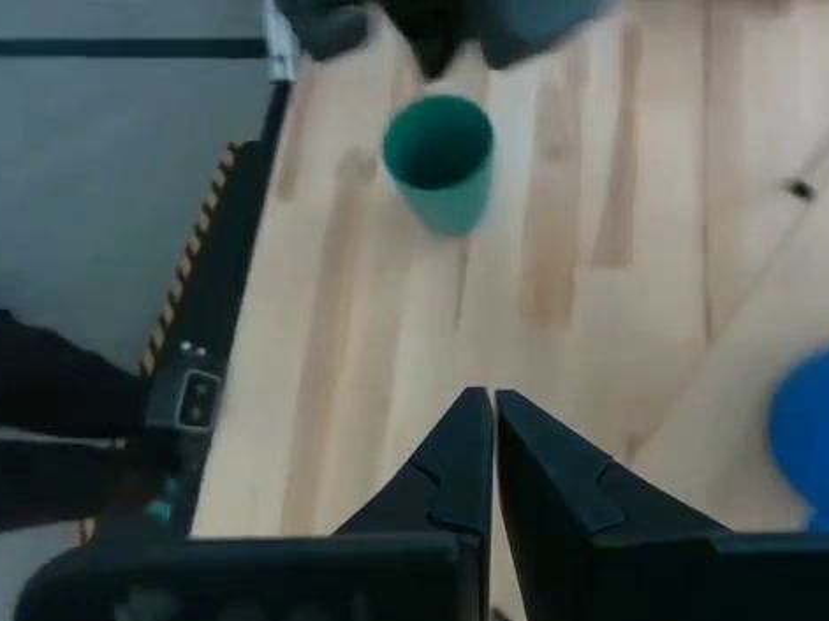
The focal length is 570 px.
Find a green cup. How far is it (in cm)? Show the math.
Location: (439, 141)
Edge pixels: (431, 229), (442, 96)
Apparent span = sqrt((442 - 431)^2 + (229 - 96)^2) = 133 px
Real span: about 9.6 cm
Distance = focal length * real span / apparent span = 570 * 9.6 / 133 = 41.1 cm
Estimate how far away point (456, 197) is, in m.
0.388
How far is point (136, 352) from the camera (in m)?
1.344
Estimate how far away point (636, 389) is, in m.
0.423
